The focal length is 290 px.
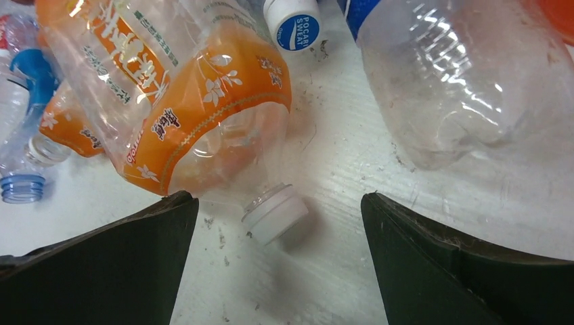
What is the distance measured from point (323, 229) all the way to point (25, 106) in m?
0.373

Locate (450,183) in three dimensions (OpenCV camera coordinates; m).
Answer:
(0.079, 0.010, 0.139)

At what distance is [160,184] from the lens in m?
0.145

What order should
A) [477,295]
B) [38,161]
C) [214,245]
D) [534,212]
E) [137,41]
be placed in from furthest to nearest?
[38,161] > [214,245] > [137,41] > [534,212] > [477,295]

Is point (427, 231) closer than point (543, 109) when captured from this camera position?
Yes

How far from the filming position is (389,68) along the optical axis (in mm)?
115

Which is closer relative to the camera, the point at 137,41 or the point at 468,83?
the point at 468,83

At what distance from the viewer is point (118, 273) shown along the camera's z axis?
0.080m

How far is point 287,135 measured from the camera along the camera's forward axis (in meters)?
0.186

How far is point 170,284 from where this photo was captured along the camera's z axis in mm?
117

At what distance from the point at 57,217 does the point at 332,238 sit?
26.5 centimetres

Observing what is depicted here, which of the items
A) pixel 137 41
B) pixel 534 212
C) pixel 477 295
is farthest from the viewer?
pixel 137 41

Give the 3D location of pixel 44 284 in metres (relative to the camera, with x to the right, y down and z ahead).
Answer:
(-0.046, 0.023, 0.055)

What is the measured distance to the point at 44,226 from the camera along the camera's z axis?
0.908ft

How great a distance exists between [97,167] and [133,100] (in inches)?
6.05

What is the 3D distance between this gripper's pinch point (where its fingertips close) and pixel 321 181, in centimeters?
3.1

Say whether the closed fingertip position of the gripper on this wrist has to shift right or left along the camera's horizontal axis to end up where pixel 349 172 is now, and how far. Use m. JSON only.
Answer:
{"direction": "right", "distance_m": 0.039}

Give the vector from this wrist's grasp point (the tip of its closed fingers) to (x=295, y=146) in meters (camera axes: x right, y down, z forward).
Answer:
(0.009, -0.028, 0.032)

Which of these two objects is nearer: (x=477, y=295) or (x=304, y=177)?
(x=477, y=295)

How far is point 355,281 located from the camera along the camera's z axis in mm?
145

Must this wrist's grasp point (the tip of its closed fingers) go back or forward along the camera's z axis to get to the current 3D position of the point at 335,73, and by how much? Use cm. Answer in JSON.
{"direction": "forward", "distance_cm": 3.4}

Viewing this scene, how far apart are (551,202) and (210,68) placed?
15.3cm

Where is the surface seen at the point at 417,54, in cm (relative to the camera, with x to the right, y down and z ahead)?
(4.9, -3.9, 10.7)

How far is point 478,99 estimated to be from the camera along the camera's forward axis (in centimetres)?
10.1

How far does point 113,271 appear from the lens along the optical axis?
3.07 inches

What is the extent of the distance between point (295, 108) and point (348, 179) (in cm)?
6.0

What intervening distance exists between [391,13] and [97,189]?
10.42 inches
